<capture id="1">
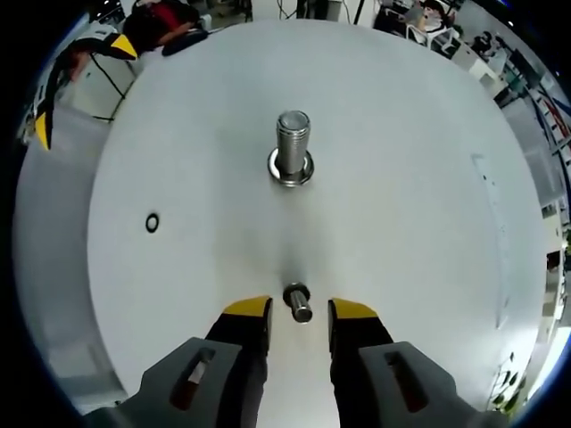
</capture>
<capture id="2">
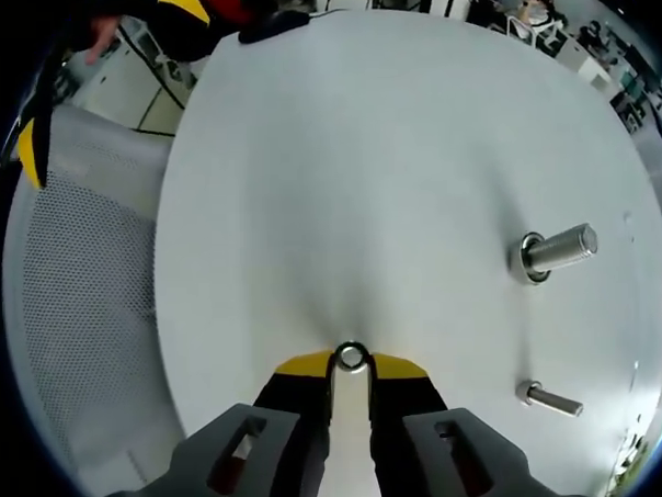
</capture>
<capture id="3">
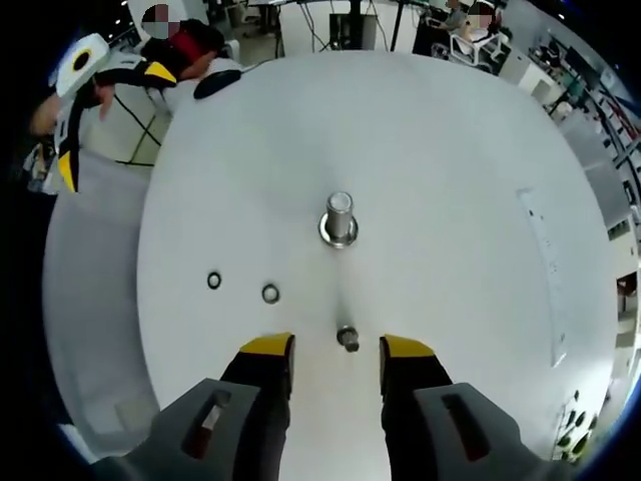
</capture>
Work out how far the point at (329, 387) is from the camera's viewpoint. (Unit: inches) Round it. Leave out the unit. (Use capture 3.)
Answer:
7
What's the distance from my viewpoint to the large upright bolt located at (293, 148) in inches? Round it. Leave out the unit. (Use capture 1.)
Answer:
4
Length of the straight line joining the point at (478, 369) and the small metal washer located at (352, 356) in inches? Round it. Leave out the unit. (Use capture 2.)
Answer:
3
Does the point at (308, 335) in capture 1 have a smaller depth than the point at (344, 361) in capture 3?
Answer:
yes
